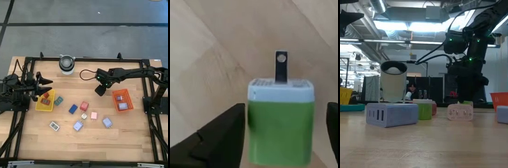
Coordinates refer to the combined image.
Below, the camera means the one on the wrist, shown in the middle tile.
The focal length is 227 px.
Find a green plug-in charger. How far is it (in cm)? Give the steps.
Position in the image: (279, 123)
Opposite edges: (281, 51), (281, 166)
Size in the image = 166 - 51 = 115 px
Real size: about 5.6 cm
Distance from the camera = focal length * real size / size in the image = 227 * 5.6 / 115 = 11.1 cm
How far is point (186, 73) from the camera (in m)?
0.136
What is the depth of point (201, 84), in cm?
13.6
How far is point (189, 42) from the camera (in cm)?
13.4
